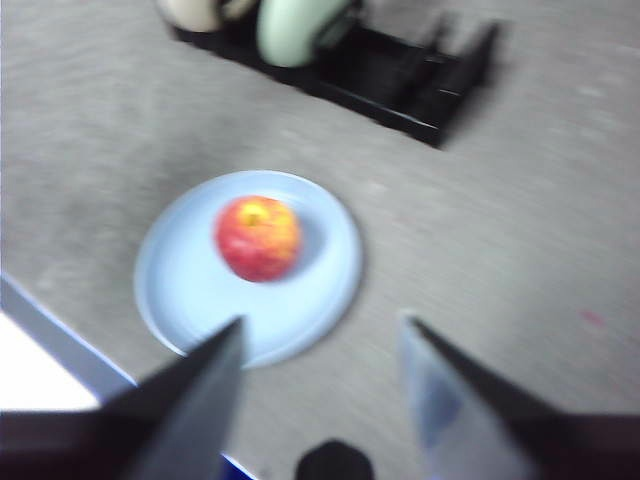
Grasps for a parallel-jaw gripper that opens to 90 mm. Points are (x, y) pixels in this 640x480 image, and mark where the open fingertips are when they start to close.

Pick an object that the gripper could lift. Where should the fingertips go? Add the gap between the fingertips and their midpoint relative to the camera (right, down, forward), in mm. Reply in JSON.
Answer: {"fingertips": [[210, 248], [304, 224]], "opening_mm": 81, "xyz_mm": [-59, -2, 378]}

